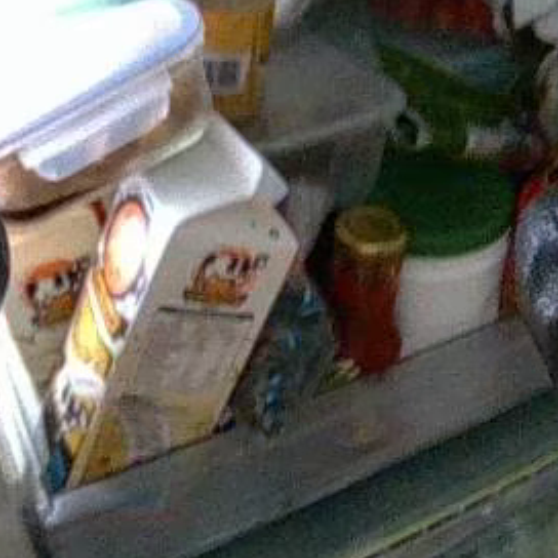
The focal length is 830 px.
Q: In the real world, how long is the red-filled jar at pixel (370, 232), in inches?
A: Around 3.8 inches long.
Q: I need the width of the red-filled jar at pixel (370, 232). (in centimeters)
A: That'd be about 3.7 centimeters.
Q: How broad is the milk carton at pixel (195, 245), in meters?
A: It measures about 0.096 meters.
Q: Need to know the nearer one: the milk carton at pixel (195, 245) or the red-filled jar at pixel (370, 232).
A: The milk carton, I think.
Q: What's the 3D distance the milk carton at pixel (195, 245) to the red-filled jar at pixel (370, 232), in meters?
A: 0.124 meters
